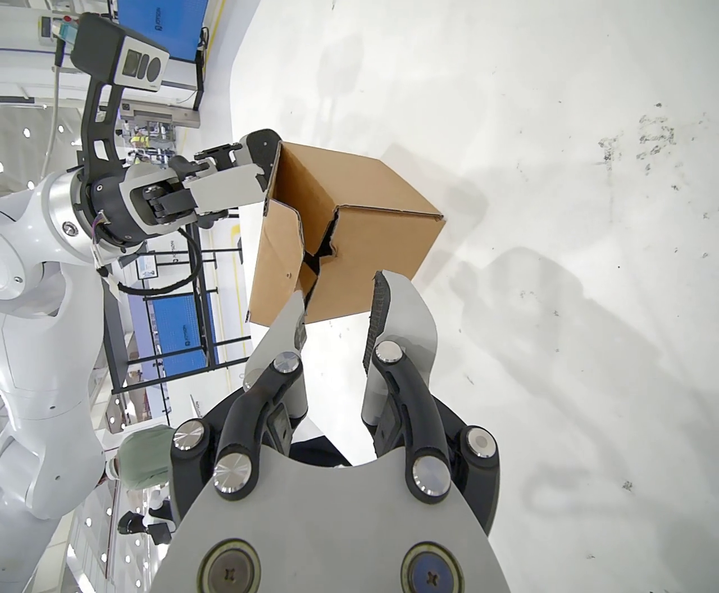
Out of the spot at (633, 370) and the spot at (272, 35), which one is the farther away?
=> The spot at (272, 35).
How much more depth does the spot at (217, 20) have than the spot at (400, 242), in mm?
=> About 2562 millimetres.
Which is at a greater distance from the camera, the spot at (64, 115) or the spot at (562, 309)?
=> The spot at (64, 115).
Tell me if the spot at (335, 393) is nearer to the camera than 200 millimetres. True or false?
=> False.
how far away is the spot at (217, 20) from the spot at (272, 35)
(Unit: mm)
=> About 3751 millimetres.
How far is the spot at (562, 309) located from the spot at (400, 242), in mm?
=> About 86 millimetres.
